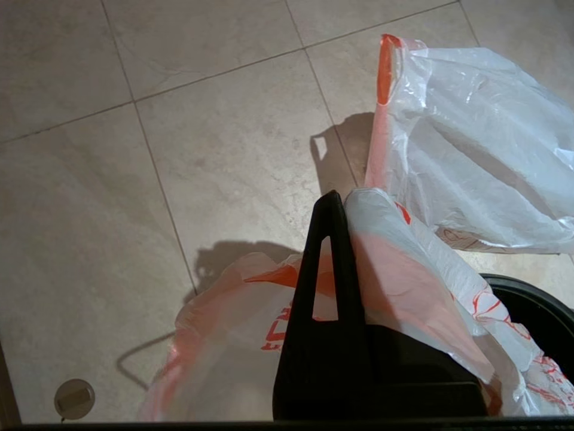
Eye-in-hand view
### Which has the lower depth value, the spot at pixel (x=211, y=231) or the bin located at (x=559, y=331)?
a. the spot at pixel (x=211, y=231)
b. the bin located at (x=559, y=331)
b

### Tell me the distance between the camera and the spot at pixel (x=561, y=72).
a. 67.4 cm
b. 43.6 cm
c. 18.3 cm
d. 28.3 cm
a

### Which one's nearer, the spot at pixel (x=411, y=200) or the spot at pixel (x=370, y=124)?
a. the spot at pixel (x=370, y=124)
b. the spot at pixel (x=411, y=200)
b

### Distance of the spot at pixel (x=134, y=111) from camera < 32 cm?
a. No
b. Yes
a

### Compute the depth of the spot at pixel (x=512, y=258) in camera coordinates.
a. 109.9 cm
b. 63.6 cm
b

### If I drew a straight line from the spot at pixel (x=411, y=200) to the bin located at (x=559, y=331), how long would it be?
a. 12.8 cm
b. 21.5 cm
b

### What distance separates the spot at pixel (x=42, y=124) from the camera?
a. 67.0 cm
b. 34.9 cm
a

